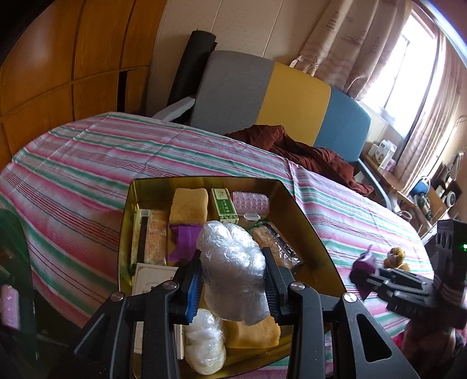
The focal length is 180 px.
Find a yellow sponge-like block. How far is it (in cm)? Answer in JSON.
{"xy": [188, 209], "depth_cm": 26.1}
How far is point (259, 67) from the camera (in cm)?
79.5
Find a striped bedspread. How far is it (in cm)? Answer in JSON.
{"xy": [88, 159], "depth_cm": 32.7}
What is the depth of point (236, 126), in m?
0.982
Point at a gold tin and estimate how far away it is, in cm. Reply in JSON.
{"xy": [153, 192], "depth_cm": 28.3}
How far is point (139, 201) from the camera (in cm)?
28.3
